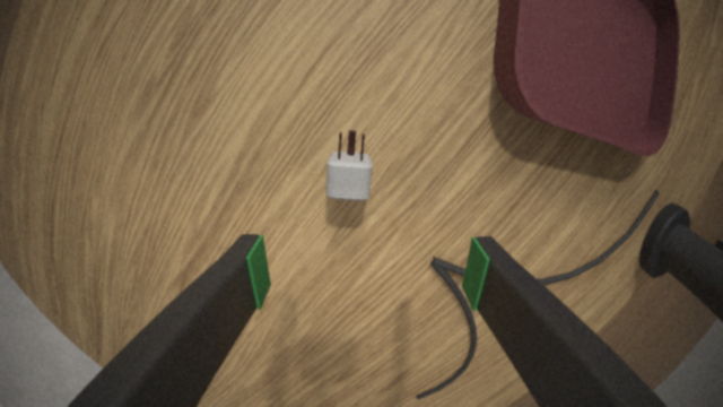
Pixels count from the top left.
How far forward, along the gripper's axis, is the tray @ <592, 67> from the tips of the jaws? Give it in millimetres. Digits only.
93
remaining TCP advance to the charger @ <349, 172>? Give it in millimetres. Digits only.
62
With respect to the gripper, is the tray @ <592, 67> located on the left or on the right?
right
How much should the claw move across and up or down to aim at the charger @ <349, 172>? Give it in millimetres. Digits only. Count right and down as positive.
-9, -18
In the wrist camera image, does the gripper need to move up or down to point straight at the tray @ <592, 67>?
up
